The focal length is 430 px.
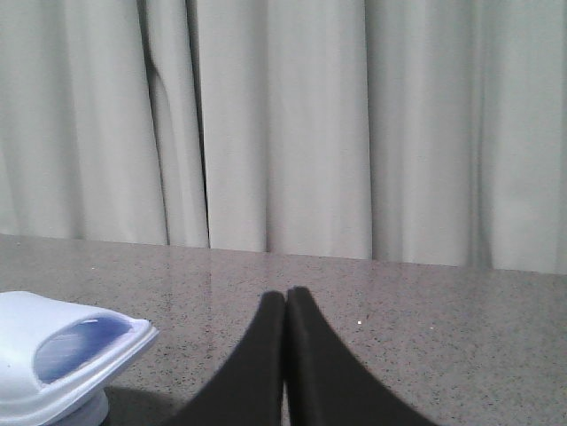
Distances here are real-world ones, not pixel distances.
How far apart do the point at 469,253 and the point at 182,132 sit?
18.55 inches

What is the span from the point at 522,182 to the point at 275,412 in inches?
24.90

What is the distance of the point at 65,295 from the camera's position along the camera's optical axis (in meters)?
0.534

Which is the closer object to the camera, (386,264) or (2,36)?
(386,264)

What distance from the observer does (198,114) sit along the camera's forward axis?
68.8cm

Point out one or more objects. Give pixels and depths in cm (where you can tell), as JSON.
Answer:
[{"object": "pale curtain", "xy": [309, 115], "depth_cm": 65.0}, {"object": "slipper", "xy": [61, 355]}]

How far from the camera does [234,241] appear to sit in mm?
701

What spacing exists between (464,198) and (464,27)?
23.0 cm

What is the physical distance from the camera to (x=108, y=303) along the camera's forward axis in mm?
511

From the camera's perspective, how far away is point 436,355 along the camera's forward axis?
1.311 feet

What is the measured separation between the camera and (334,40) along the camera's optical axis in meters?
0.601

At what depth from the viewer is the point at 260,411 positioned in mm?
64

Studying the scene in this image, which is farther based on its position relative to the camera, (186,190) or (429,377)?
(186,190)

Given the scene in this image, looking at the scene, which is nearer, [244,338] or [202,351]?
[244,338]

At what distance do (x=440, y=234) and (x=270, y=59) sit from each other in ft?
1.182

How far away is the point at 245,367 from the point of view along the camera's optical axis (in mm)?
77

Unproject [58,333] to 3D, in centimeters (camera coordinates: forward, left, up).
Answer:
(26.2, 13.6, -7.7)

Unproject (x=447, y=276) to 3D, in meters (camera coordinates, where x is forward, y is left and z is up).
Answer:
(0.588, -0.217, -0.098)
